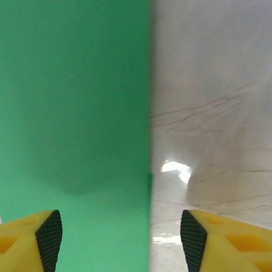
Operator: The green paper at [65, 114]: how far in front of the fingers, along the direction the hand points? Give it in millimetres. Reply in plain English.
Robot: About 32 millimeters.
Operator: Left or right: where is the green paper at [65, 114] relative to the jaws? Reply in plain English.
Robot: Left, judging by the image.
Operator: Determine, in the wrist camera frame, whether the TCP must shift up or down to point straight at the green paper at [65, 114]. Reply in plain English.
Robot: That's a move up.
